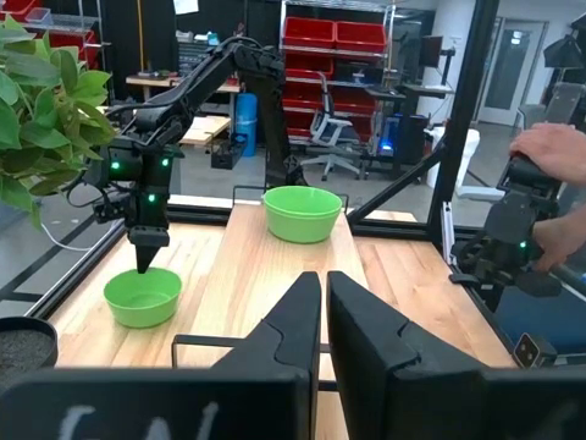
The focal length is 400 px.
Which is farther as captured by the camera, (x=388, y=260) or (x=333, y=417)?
(x=388, y=260)

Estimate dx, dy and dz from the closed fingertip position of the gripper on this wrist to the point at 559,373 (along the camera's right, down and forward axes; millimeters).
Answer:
(15, -6, -74)

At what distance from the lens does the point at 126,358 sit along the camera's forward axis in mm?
536

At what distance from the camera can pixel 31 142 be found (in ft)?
0.904

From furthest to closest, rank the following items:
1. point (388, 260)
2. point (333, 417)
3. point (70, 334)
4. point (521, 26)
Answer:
point (521, 26) → point (388, 260) → point (70, 334) → point (333, 417)

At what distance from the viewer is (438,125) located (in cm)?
353.3

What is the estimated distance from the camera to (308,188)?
2.152ft

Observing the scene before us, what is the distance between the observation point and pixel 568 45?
11.434 ft

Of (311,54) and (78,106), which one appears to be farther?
(311,54)

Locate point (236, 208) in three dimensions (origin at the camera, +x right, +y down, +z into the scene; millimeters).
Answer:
(-97, -20, 675)

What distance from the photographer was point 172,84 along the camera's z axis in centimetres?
326.6

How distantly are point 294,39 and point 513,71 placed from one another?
8.676 feet

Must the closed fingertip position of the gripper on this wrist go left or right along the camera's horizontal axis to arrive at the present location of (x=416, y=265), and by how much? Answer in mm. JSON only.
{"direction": "right", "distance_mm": 259}

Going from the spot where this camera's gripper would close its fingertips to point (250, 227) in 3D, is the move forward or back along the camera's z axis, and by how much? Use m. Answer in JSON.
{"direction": "forward", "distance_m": 0.500}

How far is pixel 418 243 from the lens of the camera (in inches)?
37.66

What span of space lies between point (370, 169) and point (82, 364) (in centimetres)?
333.7

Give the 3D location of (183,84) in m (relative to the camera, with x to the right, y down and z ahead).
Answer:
(-0.175, -0.216, 0.630)

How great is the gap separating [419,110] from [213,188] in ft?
6.521

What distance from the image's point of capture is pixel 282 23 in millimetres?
3540

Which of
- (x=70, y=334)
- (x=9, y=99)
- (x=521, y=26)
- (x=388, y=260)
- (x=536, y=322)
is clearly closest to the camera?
(x=9, y=99)

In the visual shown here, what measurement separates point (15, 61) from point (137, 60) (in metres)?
3.764

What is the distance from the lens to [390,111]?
356.8 centimetres

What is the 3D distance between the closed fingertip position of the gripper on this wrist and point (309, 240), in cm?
46.2

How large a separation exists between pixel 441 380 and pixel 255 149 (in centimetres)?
363.4

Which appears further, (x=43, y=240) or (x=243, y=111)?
(x=243, y=111)

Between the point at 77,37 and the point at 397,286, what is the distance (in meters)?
3.931

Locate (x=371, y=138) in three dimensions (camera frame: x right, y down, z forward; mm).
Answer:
(712, -735, 3596)
